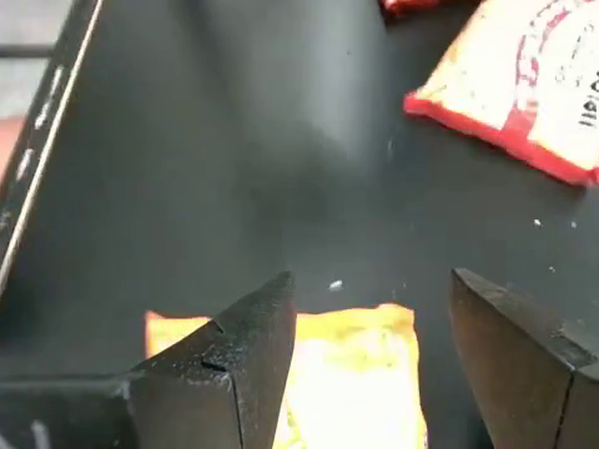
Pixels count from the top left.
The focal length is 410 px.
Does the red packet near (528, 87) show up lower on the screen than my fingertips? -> no
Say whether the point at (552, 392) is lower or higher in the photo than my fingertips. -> lower
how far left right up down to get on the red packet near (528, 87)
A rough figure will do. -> 10 centimetres right, then 5 centimetres up
